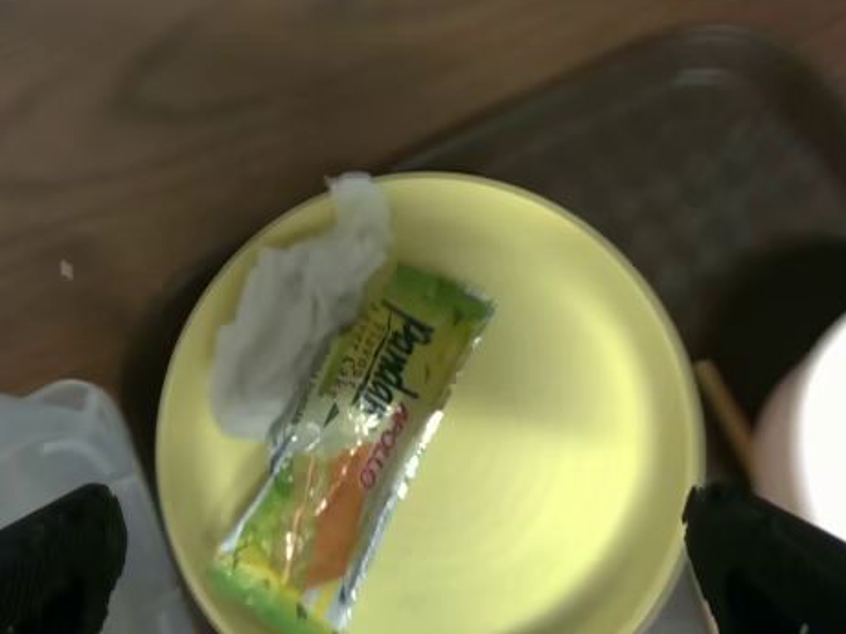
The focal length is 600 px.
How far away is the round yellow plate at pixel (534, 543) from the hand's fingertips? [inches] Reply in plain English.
Straight-line range from the fingertips to the round yellow plate at pixel (534, 543): 5.1 inches.
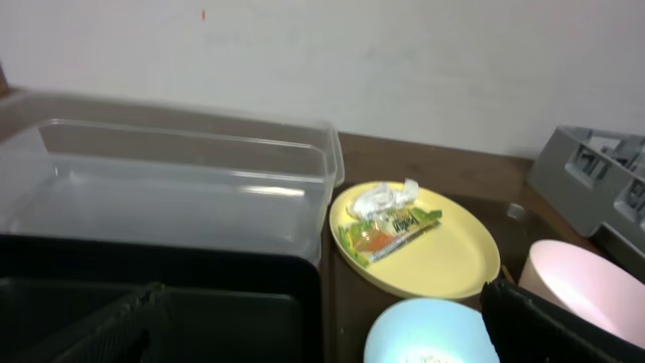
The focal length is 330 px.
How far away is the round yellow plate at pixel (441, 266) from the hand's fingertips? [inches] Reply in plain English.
Straight-line range from the fingertips to the round yellow plate at pixel (441, 266): 11.1 inches.
